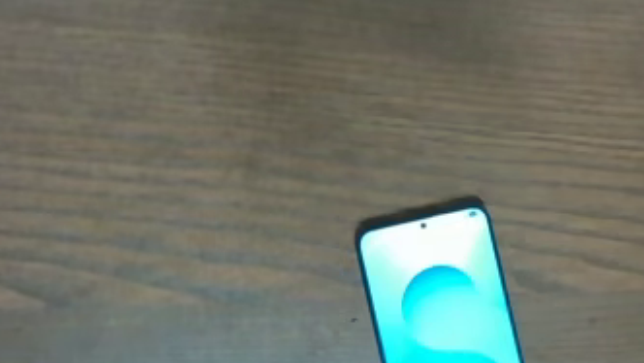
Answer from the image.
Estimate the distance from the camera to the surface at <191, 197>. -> Around 0.340m
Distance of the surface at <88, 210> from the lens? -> Around 0.337m
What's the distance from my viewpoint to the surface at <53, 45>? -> Around 0.347m
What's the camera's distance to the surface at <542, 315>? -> Around 0.341m
